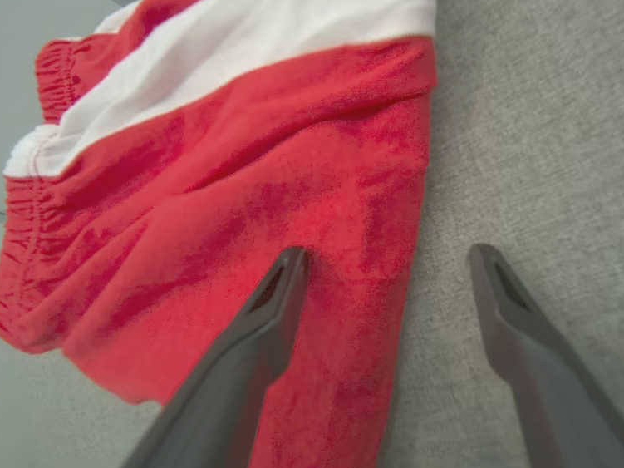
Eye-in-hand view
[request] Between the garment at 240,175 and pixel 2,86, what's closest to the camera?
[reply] The garment at 240,175
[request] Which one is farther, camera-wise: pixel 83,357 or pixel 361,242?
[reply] Pixel 83,357
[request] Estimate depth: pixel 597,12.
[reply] Approx. 8.4 cm
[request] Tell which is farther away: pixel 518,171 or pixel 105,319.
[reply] Pixel 105,319
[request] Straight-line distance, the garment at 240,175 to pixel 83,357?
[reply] Approx. 7.8 cm
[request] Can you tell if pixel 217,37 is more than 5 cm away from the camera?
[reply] Yes
